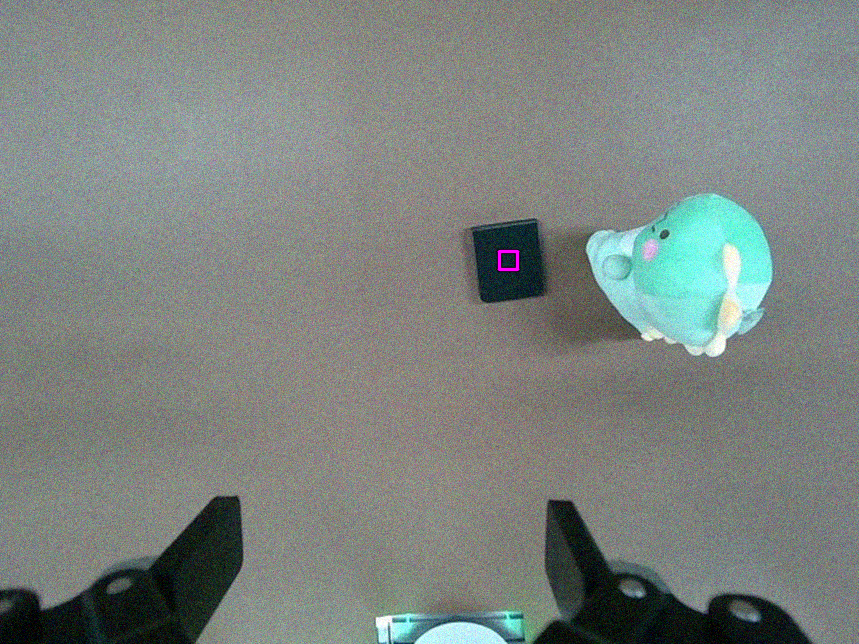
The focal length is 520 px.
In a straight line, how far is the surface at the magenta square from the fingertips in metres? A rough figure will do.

0.43

